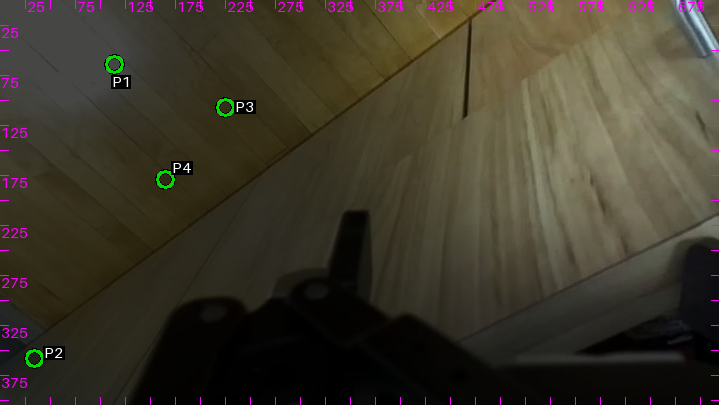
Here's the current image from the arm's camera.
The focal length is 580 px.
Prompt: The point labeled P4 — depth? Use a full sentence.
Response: The point labeled P4 is at a depth of 117.3 cm.

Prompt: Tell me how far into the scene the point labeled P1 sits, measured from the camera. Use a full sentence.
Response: The point labeled P1 has a depth from the camera of 105.7 cm.

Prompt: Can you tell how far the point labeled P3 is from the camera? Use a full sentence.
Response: From where the picture was taken, the point labeled P3 is about 106.2 cm away.

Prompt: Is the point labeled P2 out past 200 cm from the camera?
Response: no

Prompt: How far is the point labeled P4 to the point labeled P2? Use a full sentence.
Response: The distance of the point labeled P4 from the point labeled P2 is about 41.2 cm.

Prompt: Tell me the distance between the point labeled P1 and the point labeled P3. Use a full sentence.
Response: Between the point labeled P1 and the point labeled P3, the distance is 20.3 cm.

